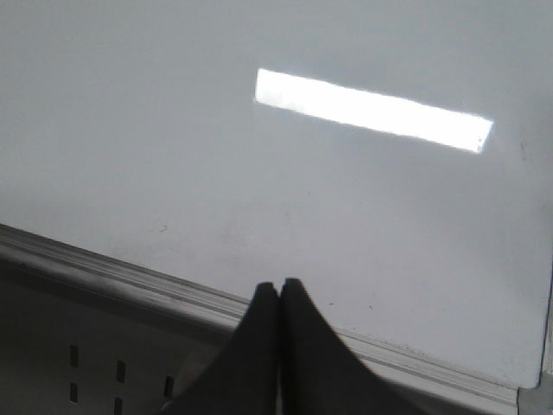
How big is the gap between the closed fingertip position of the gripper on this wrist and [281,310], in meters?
0.022

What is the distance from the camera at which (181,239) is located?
24.7 cm

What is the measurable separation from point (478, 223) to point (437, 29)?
0.422ft

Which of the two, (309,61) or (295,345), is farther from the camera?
(309,61)

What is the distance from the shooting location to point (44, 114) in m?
0.269

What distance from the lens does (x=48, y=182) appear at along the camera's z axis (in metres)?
0.257

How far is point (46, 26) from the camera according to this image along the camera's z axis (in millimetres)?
287

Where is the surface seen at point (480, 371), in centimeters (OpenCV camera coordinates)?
(10.5, 9.0, 22.2)

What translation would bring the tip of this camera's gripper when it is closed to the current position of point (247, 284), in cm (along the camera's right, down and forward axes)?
(-1.9, 1.7, 12.2)

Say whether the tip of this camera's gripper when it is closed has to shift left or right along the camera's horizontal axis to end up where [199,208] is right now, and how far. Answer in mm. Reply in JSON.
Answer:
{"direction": "left", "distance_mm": 49}

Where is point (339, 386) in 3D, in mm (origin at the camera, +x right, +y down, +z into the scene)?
(9, 30, 68)

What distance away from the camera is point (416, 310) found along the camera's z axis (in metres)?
0.233

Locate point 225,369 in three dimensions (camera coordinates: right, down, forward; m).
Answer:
(-0.010, 0.030, 0.074)

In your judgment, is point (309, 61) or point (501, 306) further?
point (309, 61)

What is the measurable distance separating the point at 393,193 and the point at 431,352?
0.089 metres

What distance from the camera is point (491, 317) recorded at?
0.231m

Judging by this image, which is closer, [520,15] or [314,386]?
[314,386]

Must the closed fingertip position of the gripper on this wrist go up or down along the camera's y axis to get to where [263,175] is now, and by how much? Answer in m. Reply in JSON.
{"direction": "up", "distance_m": 0.045}

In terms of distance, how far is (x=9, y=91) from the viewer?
0.899 ft

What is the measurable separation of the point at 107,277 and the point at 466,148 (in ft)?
0.732

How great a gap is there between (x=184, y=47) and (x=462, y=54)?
7.08 inches

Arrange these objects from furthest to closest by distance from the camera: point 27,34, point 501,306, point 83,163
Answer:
1. point 27,34
2. point 83,163
3. point 501,306

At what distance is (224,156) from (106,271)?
0.311 feet

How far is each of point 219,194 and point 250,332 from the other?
0.172m

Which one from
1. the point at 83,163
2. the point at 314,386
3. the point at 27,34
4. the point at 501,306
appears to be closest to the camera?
the point at 314,386

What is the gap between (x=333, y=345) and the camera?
0.082 m

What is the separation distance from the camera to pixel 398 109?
0.265 m
